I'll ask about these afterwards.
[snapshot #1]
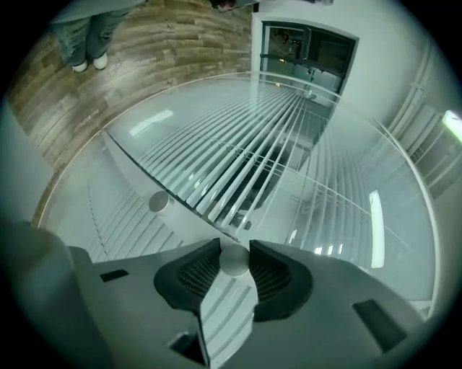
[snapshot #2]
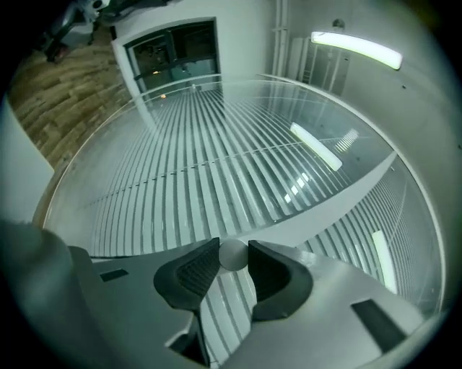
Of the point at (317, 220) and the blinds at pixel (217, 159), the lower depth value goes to the point at (317, 220).
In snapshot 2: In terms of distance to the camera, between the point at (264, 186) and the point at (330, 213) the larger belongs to the point at (264, 186).
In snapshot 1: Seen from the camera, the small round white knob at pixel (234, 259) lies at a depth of 10 cm.
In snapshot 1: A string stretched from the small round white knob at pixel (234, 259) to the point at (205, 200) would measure 11 cm.
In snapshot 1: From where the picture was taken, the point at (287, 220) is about 16 cm away.
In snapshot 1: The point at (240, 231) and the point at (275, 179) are 11 cm apart.
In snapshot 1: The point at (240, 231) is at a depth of 15 cm.
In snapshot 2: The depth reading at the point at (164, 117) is 39 cm.
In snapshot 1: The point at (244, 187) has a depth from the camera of 20 cm.
